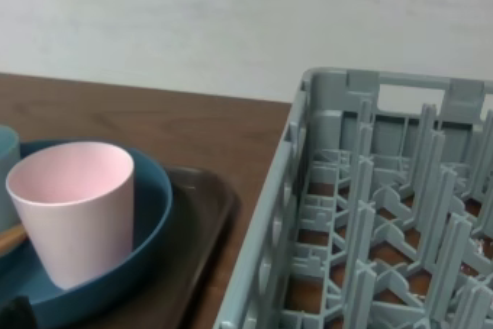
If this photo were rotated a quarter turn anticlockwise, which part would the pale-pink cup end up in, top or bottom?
Bottom.
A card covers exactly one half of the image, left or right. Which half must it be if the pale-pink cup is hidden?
Left.
